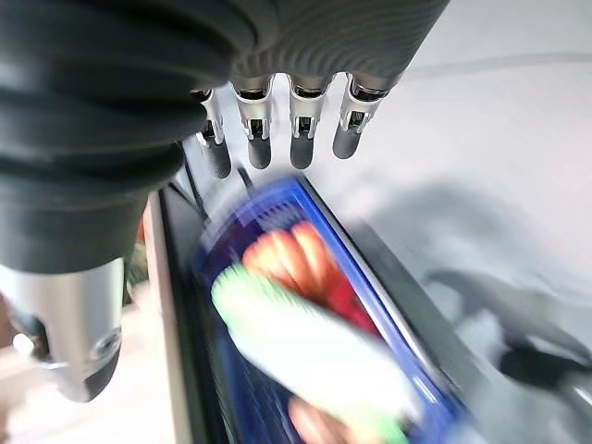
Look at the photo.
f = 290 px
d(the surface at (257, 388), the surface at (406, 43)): 56.6 centimetres
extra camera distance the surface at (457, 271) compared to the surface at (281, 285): 13.7 centimetres
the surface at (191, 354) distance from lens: 46.8 centimetres
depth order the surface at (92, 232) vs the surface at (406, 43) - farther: The surface at (406, 43)
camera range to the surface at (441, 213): 71.3 centimetres
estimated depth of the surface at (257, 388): 53.4 centimetres
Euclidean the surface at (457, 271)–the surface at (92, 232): 73.9 centimetres
